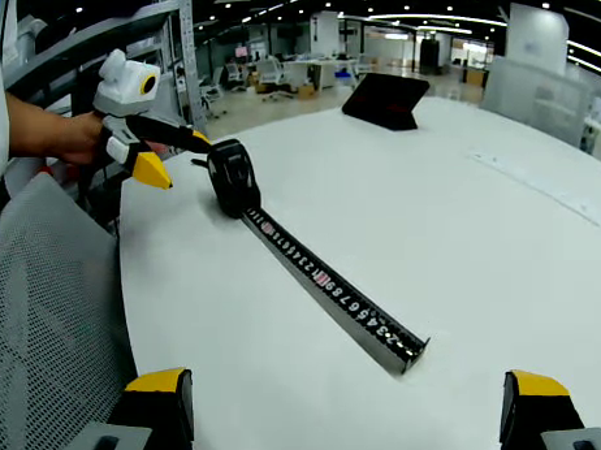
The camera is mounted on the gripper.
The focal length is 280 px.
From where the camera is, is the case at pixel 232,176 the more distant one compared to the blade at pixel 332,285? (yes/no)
yes
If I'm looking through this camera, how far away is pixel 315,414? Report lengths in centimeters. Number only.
14.7
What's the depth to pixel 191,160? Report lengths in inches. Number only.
20.5
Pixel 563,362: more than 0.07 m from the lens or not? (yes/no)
yes
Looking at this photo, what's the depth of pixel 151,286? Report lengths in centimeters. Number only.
25.7
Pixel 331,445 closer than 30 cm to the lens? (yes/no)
yes
